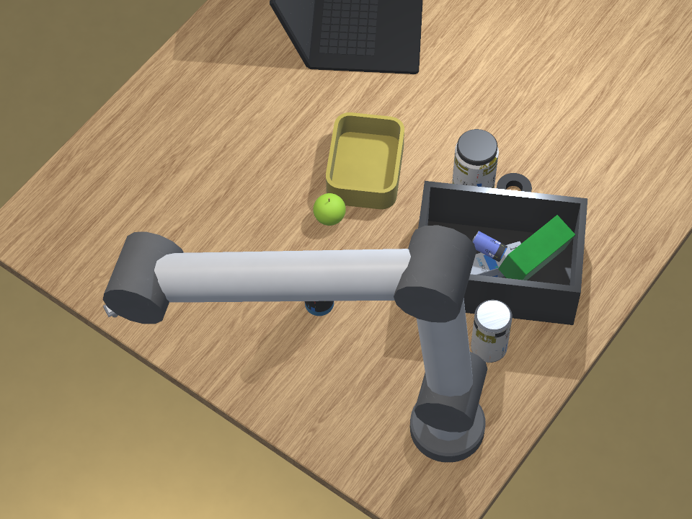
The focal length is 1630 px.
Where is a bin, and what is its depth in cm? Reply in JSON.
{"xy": [365, 160], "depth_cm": 317.0}
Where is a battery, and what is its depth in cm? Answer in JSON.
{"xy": [489, 246], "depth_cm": 297.9}
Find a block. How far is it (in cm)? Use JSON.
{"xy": [537, 250], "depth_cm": 293.3}
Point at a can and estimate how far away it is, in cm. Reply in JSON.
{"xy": [491, 330], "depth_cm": 284.1}
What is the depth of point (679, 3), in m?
3.37
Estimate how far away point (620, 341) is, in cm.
375.2
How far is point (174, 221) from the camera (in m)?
3.10
